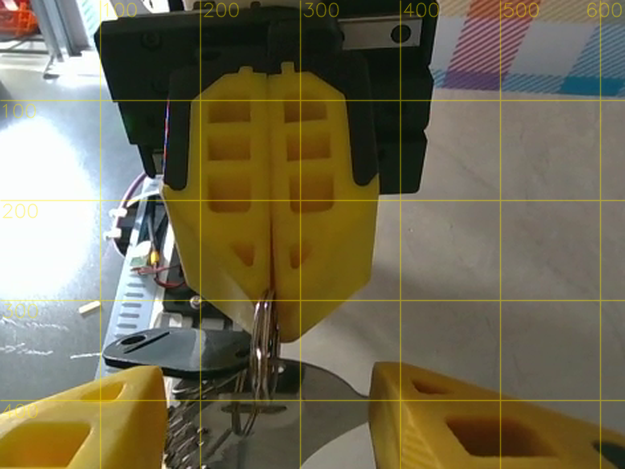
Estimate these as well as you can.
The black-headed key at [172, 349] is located 3 centimeters from the end effector's fingertips.
